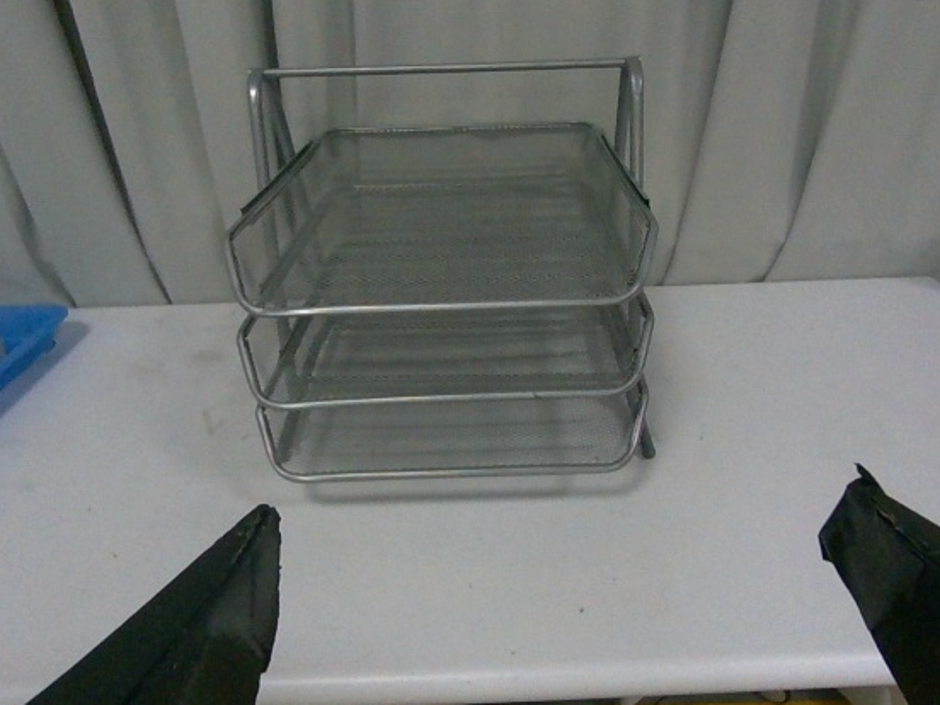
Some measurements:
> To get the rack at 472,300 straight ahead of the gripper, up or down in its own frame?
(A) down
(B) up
A
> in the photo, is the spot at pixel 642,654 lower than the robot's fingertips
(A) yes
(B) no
A
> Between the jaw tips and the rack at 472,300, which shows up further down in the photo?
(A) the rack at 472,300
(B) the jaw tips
B
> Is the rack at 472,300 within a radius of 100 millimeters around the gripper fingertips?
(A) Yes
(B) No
B
